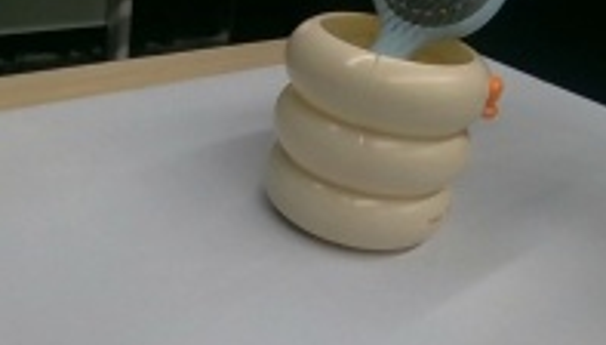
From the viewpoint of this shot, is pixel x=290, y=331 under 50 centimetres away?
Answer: Yes
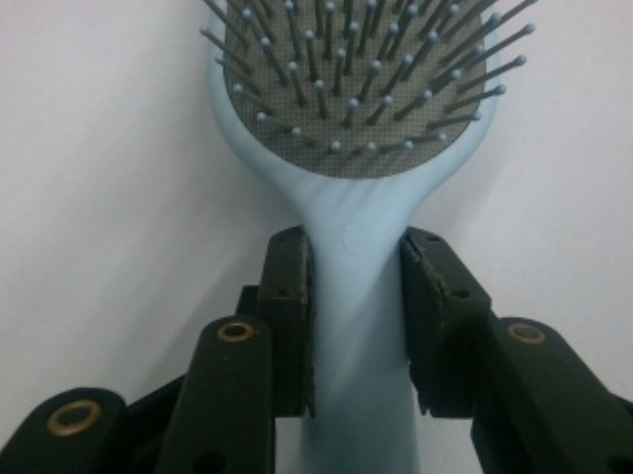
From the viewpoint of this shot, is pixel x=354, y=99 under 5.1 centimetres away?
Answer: No
